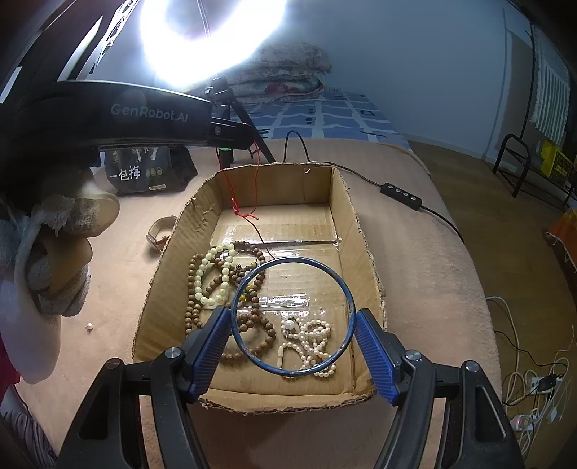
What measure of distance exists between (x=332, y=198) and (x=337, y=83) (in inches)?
55.29

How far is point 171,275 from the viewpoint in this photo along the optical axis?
7.34 inches

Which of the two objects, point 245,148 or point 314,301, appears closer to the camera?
point 245,148

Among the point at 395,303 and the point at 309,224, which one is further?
the point at 309,224

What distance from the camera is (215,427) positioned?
0.136m

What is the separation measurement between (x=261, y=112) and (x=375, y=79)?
3.122 feet

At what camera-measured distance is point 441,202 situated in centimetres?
32.3

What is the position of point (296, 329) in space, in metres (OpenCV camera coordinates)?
(0.005, 0.068, 0.186)

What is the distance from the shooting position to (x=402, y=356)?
0.225 ft

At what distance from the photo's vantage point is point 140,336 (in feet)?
0.428

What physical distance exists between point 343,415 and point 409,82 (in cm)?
175.4

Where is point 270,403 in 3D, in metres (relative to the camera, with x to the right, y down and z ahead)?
(-0.012, 0.094, 0.113)

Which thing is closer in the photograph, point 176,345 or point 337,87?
point 176,345

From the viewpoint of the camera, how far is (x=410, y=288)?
212 millimetres

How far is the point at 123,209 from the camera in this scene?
36.6 cm

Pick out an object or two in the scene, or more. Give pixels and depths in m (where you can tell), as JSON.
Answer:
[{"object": "thin blue bangle", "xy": [293, 259]}, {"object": "pearl strand", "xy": [314, 336]}, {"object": "pale bead bracelet", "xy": [216, 274]}, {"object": "loose pearl", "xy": [89, 327]}, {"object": "box", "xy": [357, 232], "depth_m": 0.190}, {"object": "strapped watch", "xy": [161, 231]}]

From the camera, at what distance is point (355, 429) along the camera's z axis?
130mm

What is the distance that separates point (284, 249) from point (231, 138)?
147mm
